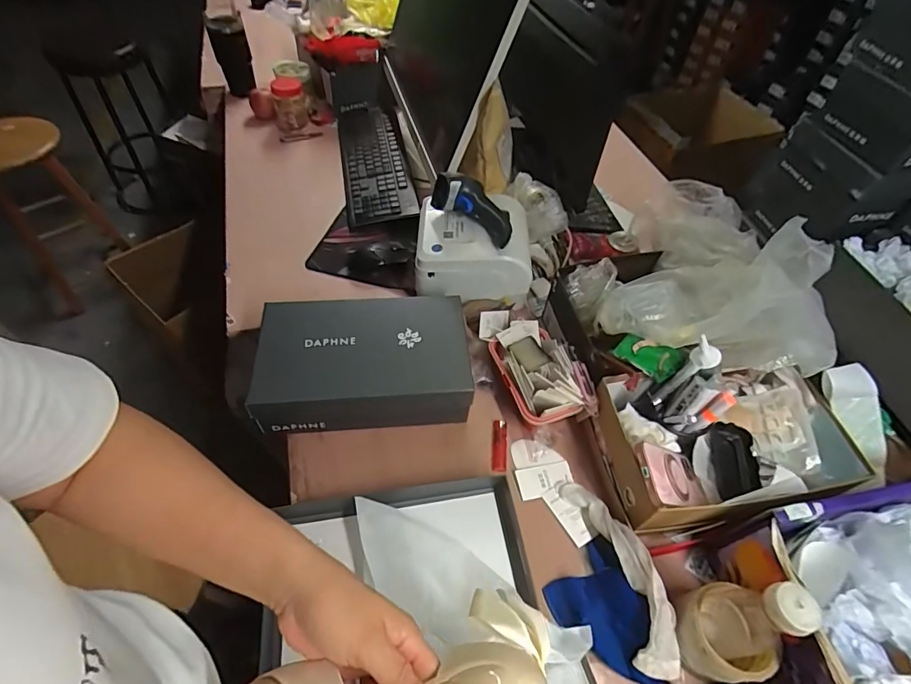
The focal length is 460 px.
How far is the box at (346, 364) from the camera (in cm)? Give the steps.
Edges: (252, 371), (471, 363)
Physical span ≈ 32.9 cm
Span in the image = √((471 - 252)² + (371 - 363)²) = 219 px
Depth = focal length · physical span / span in the image = 460 · 32.9 / 219 = 69.1 cm
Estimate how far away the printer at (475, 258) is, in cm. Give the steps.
Edges: (416, 250), (530, 250)
Physical span ≈ 19.8 cm
Span in the image = 530 - 416 = 114 px
Depth = focal length · physical span / span in the image = 460 · 19.8 / 114 = 79.9 cm
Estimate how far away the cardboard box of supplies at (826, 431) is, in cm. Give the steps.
Edges: (602, 459), (848, 434)
Physical span ≈ 32.1 cm
Span in the image = √((848 - 602)² + (459 - 434)²) = 247 px
Depth = focal length · physical span / span in the image = 460 · 32.1 / 247 = 59.8 cm
